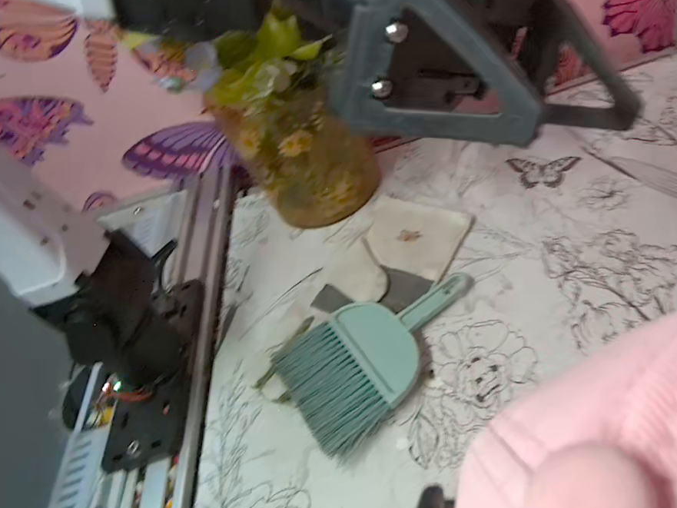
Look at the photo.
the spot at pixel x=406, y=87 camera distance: 0.208 m.
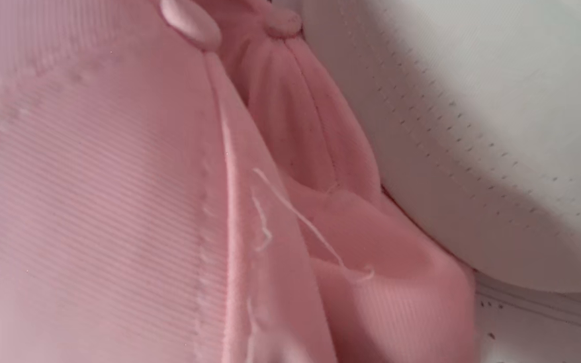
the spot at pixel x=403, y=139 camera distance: 0.162 m.
